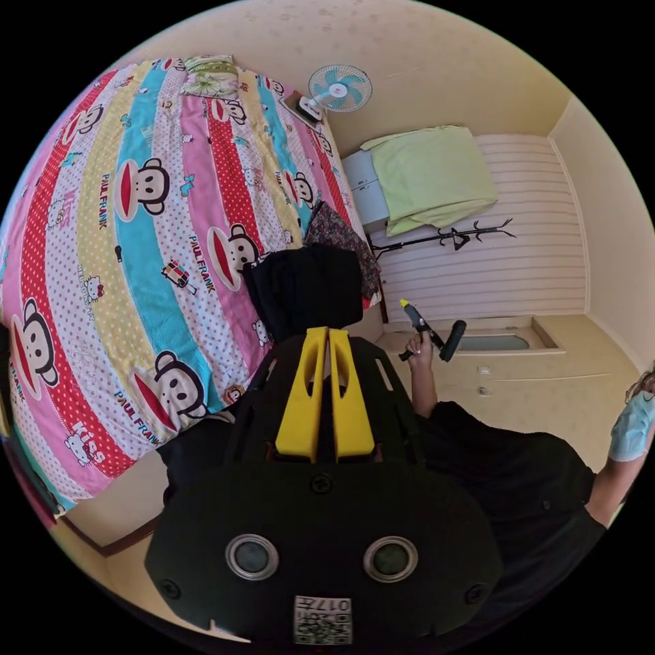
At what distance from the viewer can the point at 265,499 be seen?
0.040 meters

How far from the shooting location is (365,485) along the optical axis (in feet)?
0.149

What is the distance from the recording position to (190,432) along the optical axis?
281 mm

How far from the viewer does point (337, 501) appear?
0.042 metres

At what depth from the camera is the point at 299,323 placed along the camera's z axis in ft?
1.502

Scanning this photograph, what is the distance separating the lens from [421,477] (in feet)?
0.150

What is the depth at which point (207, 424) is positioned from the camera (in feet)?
1.064

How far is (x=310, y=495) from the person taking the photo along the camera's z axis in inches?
1.69

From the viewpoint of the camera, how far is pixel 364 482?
4.6cm
